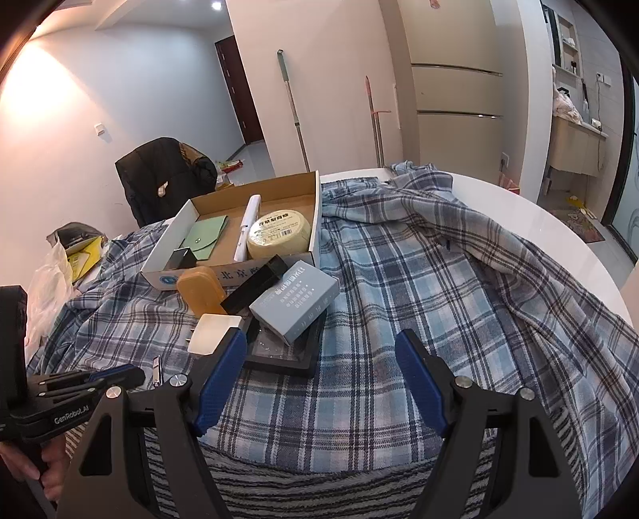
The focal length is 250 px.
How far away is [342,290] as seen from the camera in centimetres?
24.4

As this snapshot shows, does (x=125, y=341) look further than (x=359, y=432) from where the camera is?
Yes

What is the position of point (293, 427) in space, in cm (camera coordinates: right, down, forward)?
(-1.8, 11.9, 15.3)

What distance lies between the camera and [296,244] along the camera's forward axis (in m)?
0.243

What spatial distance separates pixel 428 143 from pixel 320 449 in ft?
4.305

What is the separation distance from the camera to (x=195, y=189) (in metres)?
1.334

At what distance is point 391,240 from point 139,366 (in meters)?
0.335

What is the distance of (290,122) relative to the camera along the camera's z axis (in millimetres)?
1452

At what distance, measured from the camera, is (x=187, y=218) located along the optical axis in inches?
15.02

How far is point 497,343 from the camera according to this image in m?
0.160

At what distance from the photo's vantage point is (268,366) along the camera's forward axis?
0.183 meters

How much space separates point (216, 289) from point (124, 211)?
2.072 metres

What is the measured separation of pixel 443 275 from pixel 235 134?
4.359 meters

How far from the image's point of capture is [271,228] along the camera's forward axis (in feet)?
0.846

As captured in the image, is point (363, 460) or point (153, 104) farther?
point (153, 104)

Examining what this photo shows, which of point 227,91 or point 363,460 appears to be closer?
point 363,460

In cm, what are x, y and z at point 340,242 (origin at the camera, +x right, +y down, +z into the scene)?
(2.7, -2.9, 29.3)

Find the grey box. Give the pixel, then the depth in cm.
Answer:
(296,302), 19.1 cm
